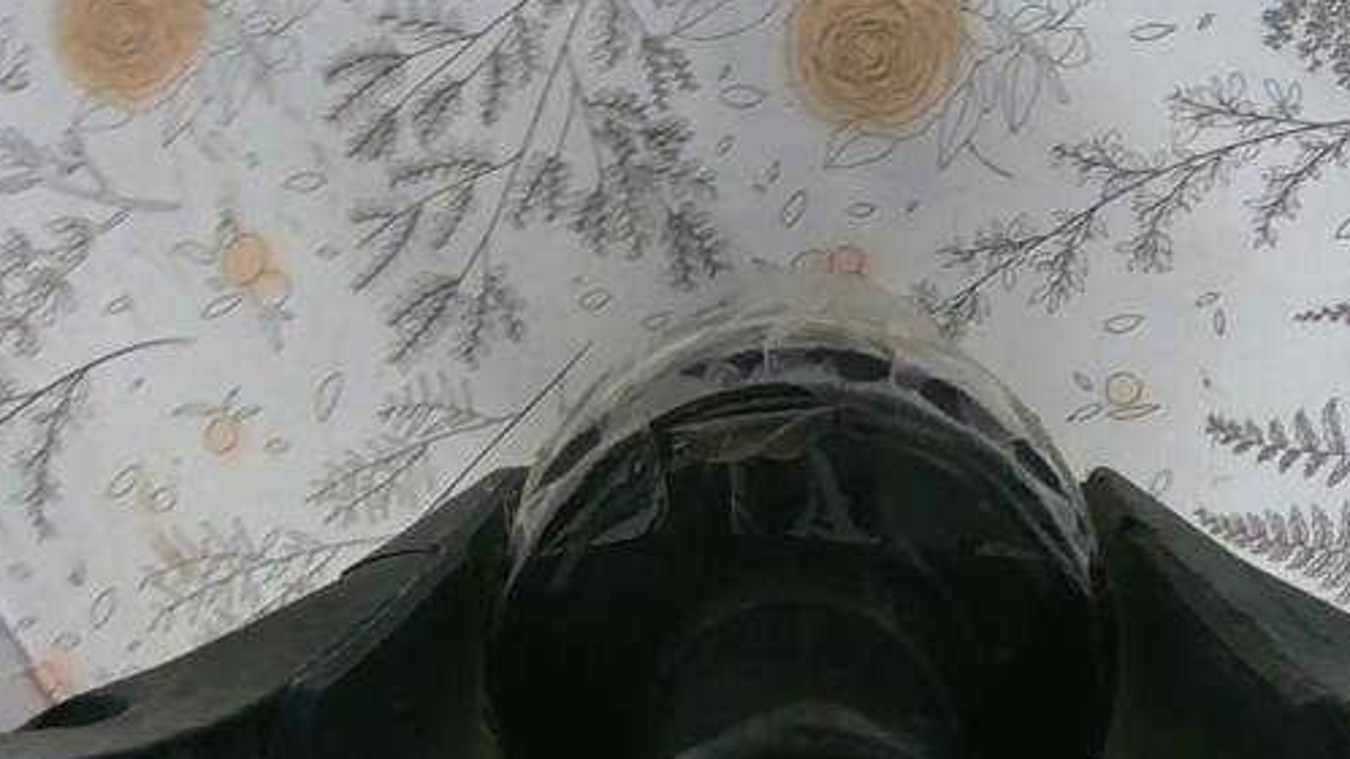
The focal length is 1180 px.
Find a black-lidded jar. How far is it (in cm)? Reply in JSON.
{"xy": [801, 657], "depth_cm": 9.5}
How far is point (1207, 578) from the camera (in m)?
0.103
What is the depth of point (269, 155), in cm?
27.7
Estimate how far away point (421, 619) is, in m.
0.098
